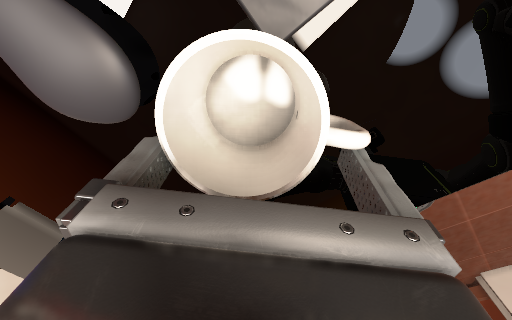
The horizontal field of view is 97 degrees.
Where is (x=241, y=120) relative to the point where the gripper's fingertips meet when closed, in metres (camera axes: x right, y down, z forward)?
(-0.018, -0.021, 0.035)

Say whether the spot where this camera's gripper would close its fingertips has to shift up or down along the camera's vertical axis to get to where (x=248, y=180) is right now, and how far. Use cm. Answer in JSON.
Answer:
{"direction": "down", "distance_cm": 2.6}

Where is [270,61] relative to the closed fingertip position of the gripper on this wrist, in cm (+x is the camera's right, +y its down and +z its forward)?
(0.6, -6.5, 1.7)

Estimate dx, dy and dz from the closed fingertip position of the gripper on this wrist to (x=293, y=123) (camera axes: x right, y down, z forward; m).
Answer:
(0.025, -0.017, 0.022)

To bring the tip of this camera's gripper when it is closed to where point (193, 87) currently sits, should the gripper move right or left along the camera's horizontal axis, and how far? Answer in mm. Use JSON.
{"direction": "left", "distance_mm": 47}

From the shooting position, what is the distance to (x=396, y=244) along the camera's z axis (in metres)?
0.068

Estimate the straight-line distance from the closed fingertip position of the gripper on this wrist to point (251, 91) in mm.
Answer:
52

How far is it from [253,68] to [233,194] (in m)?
0.107

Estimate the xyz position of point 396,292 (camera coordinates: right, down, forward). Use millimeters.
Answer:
(34, 32, 55)

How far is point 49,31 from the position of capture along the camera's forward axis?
154 millimetres

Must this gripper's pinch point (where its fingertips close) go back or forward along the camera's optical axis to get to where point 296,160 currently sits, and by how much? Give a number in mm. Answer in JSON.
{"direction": "back", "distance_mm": 25}

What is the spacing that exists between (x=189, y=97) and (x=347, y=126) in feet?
0.355

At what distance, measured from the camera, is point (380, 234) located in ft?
0.233

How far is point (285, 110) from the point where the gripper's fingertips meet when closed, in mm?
47

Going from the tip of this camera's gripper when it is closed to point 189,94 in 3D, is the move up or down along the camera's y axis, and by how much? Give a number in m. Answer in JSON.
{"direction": "up", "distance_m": 0.030}

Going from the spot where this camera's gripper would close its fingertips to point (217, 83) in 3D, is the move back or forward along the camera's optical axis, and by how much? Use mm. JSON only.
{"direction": "forward", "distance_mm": 24}

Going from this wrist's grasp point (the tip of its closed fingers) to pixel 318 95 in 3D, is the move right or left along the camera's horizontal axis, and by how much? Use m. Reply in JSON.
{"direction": "right", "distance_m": 0.024}

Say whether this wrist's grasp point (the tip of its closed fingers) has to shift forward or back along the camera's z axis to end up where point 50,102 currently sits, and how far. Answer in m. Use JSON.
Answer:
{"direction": "forward", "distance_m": 0.022}

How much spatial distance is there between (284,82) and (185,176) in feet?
0.371

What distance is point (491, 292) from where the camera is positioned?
1521 millimetres
